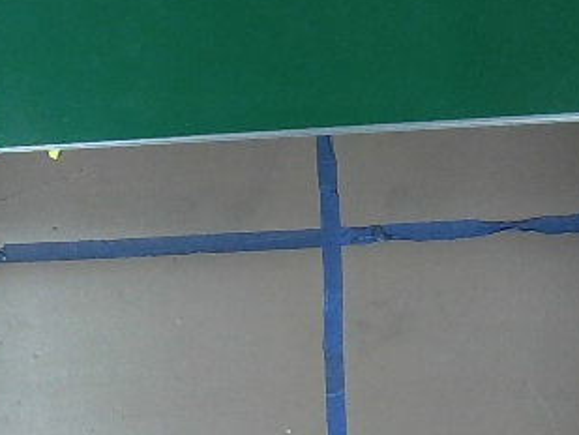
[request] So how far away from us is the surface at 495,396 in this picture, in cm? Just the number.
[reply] 47.7
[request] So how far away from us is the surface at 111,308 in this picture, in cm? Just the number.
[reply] 46.1
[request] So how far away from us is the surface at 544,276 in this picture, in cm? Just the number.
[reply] 47.7
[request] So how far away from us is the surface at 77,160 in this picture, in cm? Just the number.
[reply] 45.7
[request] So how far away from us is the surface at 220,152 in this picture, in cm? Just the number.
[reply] 46.2
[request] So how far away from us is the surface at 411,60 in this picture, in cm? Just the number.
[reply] 39.3
